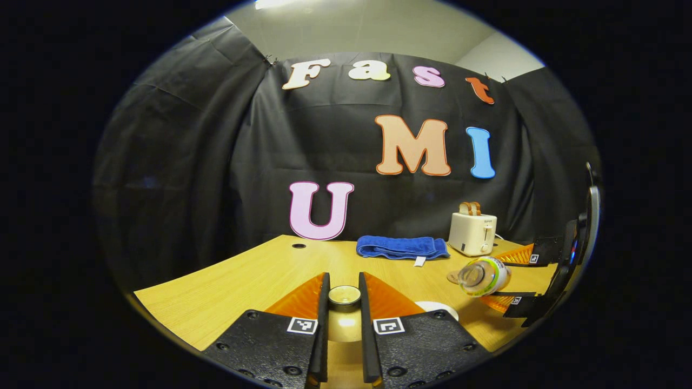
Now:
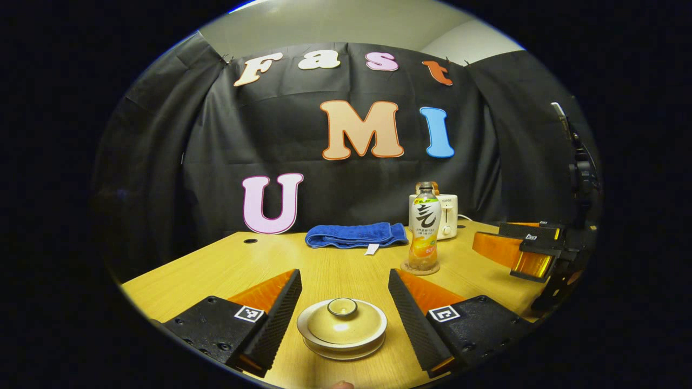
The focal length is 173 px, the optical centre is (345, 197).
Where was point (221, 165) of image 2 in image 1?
[269, 168]
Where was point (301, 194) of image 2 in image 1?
[350, 204]
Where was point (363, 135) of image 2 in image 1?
[415, 152]
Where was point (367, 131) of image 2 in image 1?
[419, 148]
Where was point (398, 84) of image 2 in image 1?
[445, 102]
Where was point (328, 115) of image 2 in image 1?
[383, 130]
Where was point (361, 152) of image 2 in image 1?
[412, 169]
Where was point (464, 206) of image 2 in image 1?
[499, 225]
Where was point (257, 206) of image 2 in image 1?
[305, 211]
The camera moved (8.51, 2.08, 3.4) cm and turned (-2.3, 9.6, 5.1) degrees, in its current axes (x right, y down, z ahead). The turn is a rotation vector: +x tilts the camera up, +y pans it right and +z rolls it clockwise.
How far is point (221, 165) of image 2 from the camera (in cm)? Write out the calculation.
In image 1: (269, 168)
Lens distortion: too large to triangulate
Estimated depth ≈ 64.2 cm
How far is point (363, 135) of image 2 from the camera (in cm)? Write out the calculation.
In image 1: (415, 152)
Lens distortion: too large to triangulate
Estimated depth ≈ 67.0 cm
